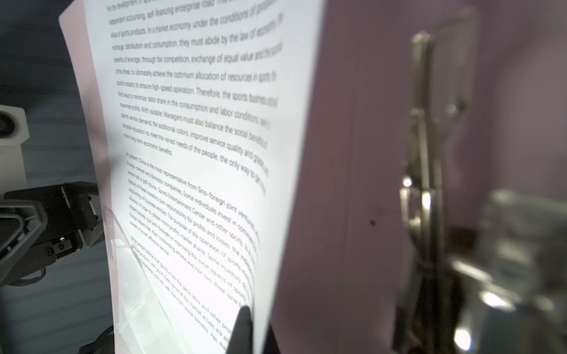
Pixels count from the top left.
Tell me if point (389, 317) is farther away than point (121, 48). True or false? false
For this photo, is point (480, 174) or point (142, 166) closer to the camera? point (480, 174)
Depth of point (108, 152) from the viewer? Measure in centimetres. 17.7 cm
